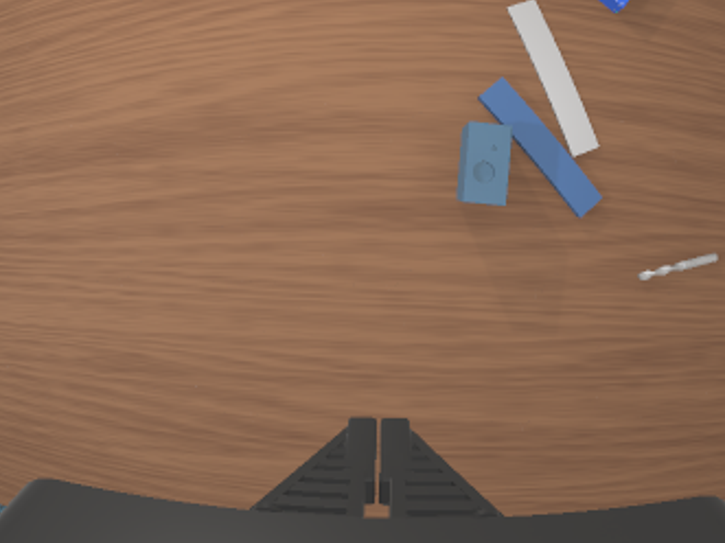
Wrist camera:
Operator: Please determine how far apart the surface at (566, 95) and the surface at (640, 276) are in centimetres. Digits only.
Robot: 20
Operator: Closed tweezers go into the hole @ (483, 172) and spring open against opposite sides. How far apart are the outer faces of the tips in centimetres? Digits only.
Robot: 2
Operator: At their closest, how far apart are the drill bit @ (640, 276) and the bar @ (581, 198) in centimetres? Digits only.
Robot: 9
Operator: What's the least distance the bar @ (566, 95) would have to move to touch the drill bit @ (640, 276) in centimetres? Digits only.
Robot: 14
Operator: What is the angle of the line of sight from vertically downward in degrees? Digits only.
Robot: 11
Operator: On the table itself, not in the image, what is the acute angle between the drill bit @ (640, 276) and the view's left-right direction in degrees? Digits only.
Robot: 15
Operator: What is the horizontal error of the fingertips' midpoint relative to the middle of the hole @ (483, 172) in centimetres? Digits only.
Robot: 10
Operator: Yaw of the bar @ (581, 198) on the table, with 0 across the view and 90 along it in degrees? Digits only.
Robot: 47
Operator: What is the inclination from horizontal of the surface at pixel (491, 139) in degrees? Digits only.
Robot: 1
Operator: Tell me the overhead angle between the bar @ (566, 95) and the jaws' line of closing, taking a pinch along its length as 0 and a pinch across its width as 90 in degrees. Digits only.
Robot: 65
